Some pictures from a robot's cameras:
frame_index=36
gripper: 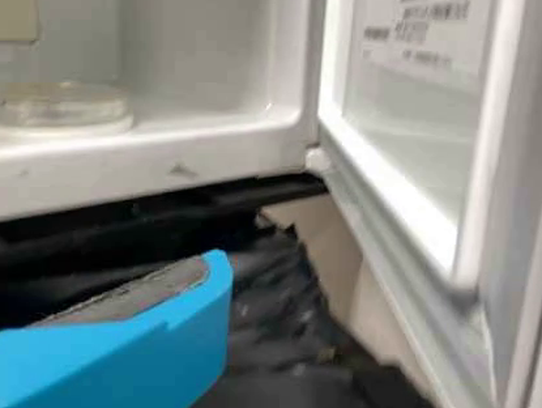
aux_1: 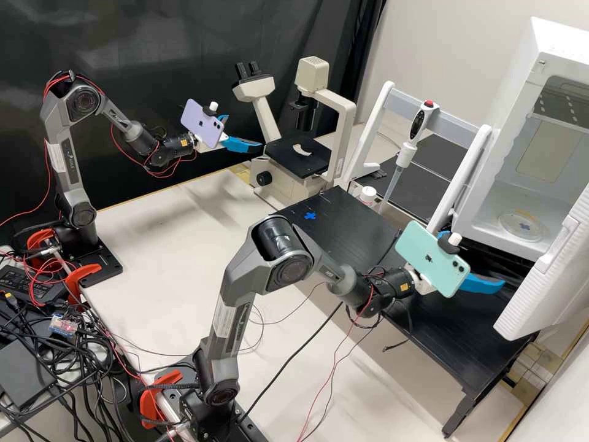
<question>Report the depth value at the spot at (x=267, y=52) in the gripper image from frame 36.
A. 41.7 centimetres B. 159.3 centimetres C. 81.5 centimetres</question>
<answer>A. 41.7 centimetres</answer>
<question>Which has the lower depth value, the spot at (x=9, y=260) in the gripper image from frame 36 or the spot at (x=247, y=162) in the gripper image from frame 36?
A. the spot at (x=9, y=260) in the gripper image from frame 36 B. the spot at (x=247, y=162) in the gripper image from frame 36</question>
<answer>A. the spot at (x=9, y=260) in the gripper image from frame 36</answer>
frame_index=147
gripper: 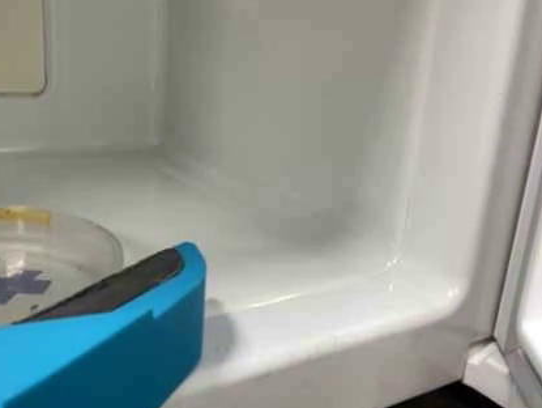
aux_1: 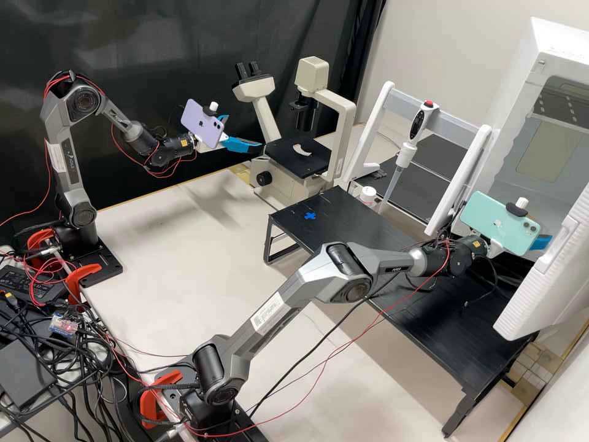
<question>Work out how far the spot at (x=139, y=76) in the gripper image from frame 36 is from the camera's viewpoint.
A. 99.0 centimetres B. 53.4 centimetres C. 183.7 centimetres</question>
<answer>B. 53.4 centimetres</answer>
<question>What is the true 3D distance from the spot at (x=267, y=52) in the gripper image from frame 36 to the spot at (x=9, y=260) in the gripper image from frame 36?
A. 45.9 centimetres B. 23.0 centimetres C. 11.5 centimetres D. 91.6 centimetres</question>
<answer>B. 23.0 centimetres</answer>
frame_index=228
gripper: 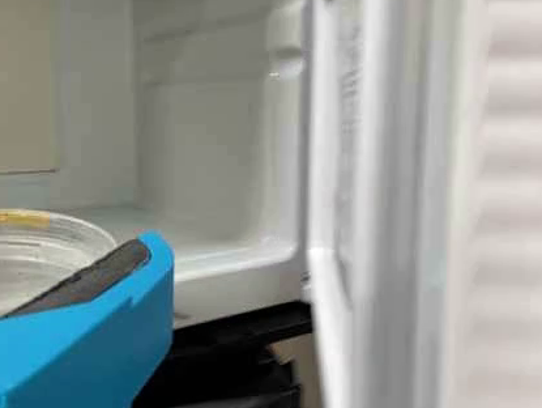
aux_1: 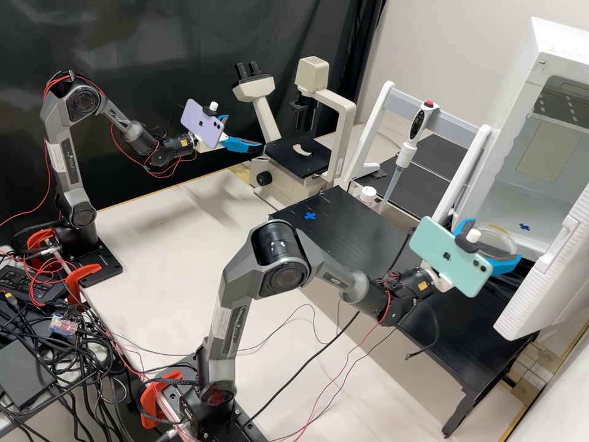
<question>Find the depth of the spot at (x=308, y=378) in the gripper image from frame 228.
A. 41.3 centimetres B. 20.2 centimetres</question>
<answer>A. 41.3 centimetres</answer>
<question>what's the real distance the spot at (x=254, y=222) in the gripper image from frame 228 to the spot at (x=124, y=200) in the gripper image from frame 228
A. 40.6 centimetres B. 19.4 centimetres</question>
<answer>B. 19.4 centimetres</answer>
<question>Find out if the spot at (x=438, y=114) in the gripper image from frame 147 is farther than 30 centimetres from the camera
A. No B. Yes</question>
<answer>A. No</answer>
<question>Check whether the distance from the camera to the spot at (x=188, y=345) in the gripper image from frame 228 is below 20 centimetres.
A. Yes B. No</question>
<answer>B. No</answer>
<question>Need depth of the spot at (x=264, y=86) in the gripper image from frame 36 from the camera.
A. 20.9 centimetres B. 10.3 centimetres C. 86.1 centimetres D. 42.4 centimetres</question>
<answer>D. 42.4 centimetres</answer>
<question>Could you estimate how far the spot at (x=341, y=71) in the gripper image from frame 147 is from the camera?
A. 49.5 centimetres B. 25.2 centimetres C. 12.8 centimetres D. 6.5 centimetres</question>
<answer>B. 25.2 centimetres</answer>
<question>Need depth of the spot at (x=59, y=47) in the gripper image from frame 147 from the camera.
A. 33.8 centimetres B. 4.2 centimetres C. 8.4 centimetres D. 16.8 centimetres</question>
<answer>A. 33.8 centimetres</answer>
